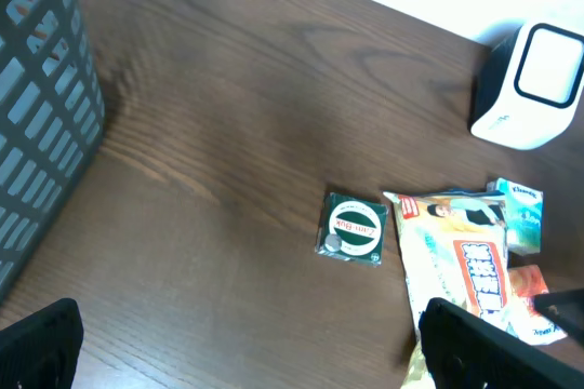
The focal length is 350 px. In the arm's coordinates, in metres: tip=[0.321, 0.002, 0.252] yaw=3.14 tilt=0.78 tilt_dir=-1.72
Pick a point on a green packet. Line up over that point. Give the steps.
Green packet: pixel (352, 219)
Spot straight below the gripper: (208, 311)
Offset right in the picture ≈ 0.141 m
Offset up in the picture ≈ 0.090 m
Picture right, in the arm's axes = (cos(yaw), sin(yaw)) = (cos(3.14), sin(3.14)) = (-1.000, 0.002)
Picture up, in the arm's axes = (-sin(yaw), cos(yaw)) = (-0.002, -1.000)
Move = offset right * picture right + offset up * picture up = 0.141 * (-1.000, 0.002) + 0.090 * (-0.002, -1.000) = (-0.141, -0.090) m
Target = tip + move = (0.321, 0.002) + (-0.141, -0.090) = (0.180, -0.088) m
Length of the move = sqrt((-0.141)^2 + (-0.090)^2) = 0.167 m
Already lined up (within 0.02 m)? 0.167 >= 0.02, so no
